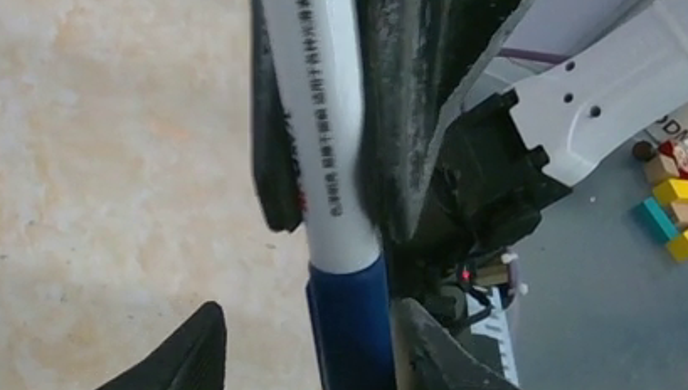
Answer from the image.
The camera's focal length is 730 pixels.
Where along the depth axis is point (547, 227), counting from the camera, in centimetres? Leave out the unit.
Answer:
71.7
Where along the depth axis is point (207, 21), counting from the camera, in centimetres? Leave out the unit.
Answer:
61.5
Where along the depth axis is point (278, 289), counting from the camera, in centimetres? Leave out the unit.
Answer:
50.4
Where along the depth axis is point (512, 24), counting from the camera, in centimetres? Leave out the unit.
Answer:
14.6
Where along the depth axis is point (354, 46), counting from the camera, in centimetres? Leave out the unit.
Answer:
9.3
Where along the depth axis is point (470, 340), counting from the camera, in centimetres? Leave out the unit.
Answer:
57.3
